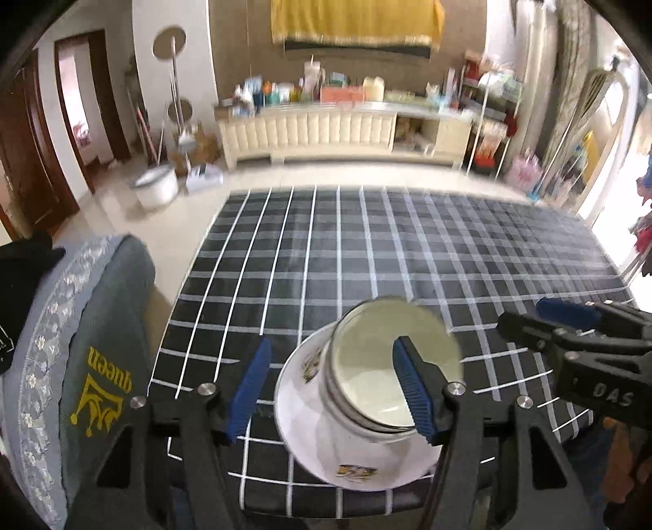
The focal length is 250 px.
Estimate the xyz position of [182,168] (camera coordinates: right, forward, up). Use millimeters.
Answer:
(-1018, 1403, 722)

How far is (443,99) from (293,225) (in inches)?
70.90

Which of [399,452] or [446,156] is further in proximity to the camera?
[446,156]

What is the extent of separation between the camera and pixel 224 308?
1.098 feet

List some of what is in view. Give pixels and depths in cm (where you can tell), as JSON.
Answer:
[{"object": "white tub", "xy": [157, 186], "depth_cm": 118.3}, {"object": "low cream cabinet", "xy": [326, 131], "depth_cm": 142.4}, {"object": "white plate", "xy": [322, 457], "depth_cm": 18.5}, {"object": "grey cover", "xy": [98, 347]}]

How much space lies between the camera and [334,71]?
1335mm

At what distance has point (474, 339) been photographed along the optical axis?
298mm

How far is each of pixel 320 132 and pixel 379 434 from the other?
164.2cm

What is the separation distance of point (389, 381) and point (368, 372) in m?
0.02

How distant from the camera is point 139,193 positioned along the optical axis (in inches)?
46.60

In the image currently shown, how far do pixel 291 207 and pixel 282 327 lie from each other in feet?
0.88

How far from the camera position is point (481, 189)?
144.0cm

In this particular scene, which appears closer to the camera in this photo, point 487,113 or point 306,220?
point 306,220

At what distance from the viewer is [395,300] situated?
0.20 m

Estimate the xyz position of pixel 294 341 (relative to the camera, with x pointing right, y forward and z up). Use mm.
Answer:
(-45, 304, -86)

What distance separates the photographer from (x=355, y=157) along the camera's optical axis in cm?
163.3

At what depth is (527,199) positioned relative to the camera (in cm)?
141.5

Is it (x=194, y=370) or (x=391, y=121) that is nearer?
(x=194, y=370)
